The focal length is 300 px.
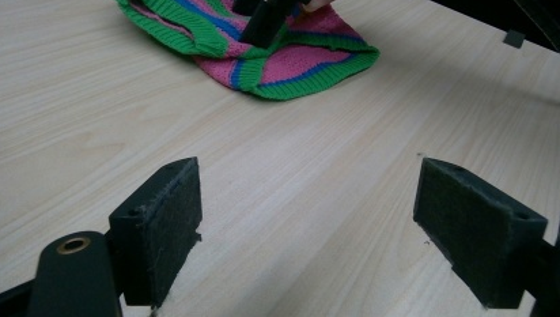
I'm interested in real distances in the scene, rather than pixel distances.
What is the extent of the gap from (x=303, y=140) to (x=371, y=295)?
4.14 inches

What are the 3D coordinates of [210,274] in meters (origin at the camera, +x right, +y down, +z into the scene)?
(-0.034, 0.056, 0.142)

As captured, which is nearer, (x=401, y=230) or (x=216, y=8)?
(x=401, y=230)

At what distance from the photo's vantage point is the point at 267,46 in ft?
0.822

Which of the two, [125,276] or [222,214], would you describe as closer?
[125,276]

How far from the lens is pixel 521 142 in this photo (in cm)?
23.8

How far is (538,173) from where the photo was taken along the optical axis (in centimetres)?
21.7

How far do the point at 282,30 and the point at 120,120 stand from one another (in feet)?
0.529

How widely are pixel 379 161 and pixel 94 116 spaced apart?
7.66 inches

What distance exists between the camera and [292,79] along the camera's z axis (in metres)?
0.246

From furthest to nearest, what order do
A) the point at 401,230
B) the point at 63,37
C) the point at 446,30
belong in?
the point at 446,30 → the point at 63,37 → the point at 401,230

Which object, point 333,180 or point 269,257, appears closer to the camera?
point 269,257

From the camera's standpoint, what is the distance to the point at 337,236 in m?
0.163

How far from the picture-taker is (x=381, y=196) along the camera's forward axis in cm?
18.5

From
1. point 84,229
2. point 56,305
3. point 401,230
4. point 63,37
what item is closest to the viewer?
point 56,305

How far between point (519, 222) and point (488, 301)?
2.1 cm

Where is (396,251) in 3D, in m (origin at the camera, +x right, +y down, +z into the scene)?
(0.064, 0.051, 0.162)

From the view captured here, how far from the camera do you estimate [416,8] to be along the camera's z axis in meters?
0.389

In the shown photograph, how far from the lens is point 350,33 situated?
29.5cm

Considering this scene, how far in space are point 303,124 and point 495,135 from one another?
0.161 metres

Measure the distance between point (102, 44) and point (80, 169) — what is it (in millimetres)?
133

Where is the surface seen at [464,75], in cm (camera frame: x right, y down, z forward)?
(18.7, -8.4, 29.5)

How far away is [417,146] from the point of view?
0.219 m
